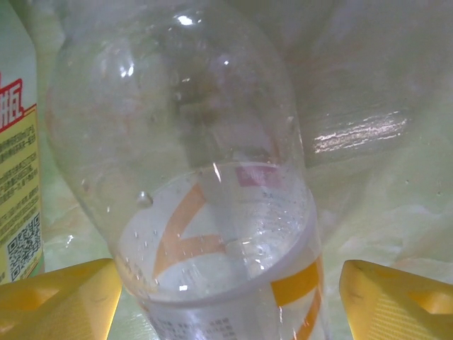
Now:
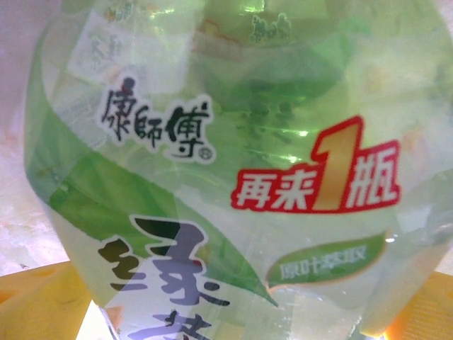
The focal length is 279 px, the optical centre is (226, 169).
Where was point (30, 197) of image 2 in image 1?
out of view
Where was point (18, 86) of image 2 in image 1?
out of view
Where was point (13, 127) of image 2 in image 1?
out of view
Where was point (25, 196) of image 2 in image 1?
out of view
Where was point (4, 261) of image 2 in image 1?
out of view
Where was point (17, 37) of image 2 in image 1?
out of view
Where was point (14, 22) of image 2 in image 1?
out of view
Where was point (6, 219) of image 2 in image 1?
out of view
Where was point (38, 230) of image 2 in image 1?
out of view
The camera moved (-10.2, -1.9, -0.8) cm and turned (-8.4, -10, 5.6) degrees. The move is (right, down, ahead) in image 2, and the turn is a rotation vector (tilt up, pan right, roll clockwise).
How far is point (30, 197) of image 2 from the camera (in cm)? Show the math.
Same point in image 1: out of view, so can't triangulate
Depth: about 16.4 cm
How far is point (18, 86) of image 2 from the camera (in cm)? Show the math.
Same point in image 1: out of view, so can't triangulate
Depth: about 12.0 cm
